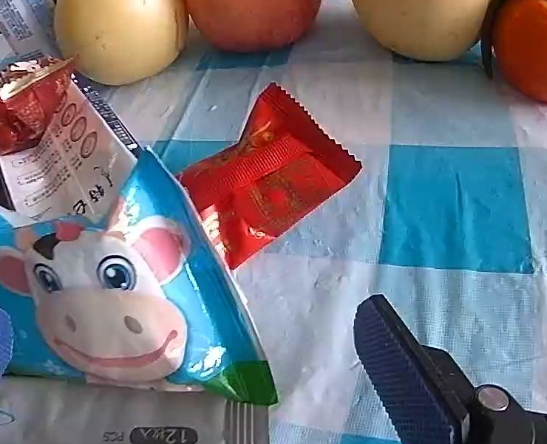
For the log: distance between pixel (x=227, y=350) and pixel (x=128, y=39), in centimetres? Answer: About 17.5 centimetres.
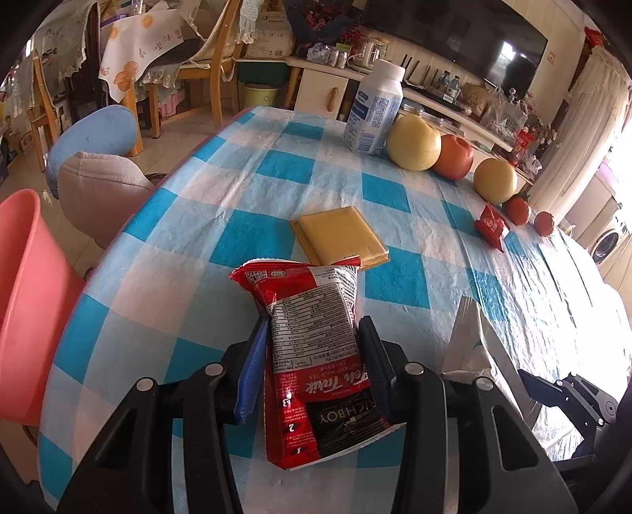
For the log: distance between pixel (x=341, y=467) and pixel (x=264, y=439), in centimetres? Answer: About 4.5 centimetres.
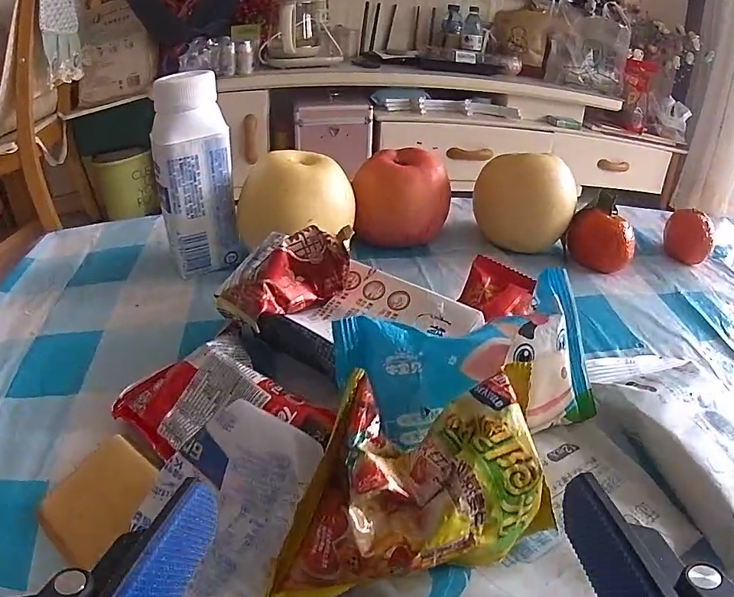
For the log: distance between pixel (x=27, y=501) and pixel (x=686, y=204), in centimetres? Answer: About 198.7 centimetres.
